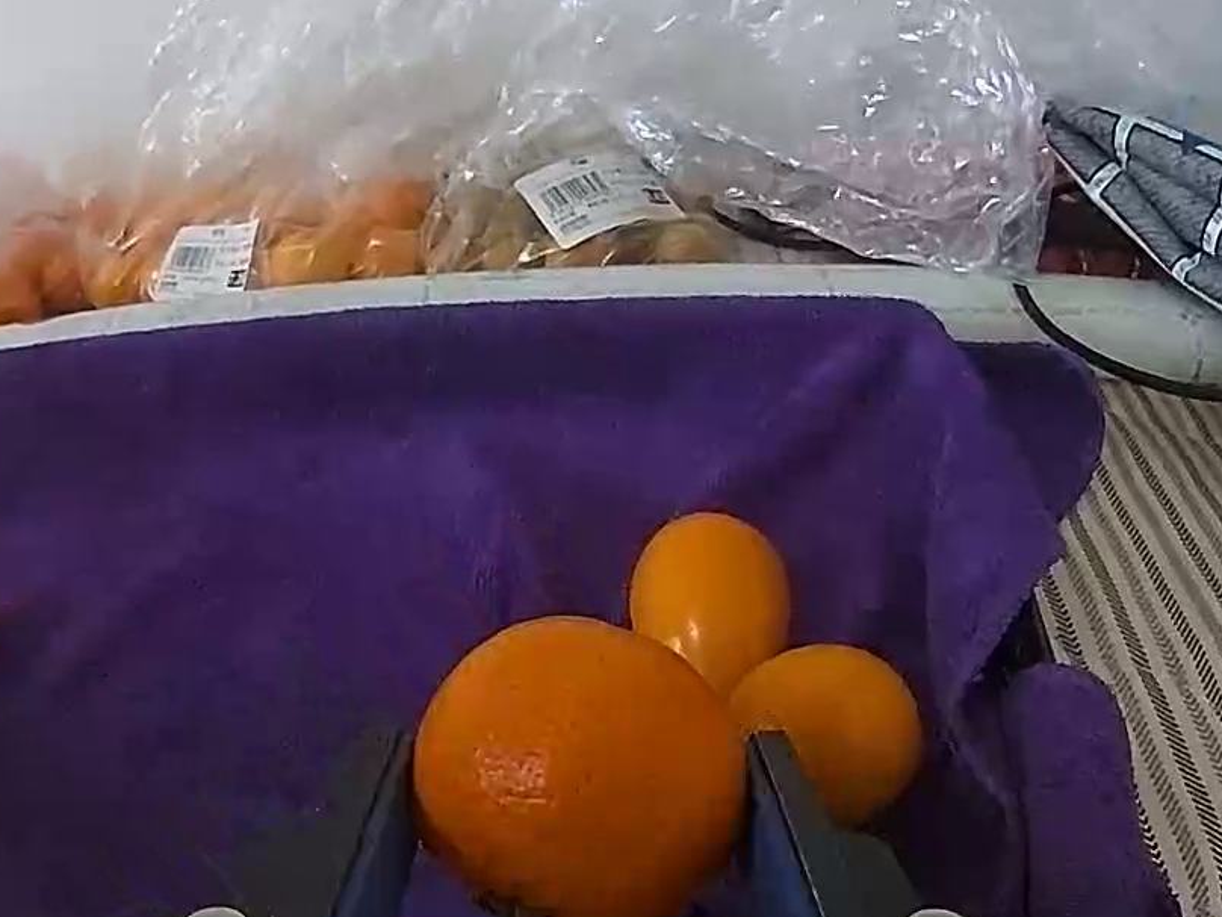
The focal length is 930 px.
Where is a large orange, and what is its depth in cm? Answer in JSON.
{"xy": [578, 760], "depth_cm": 10.1}
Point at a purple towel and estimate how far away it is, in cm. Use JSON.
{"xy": [235, 548], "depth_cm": 23.3}
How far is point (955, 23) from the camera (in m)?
0.23
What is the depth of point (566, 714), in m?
0.10
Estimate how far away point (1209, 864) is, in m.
0.14
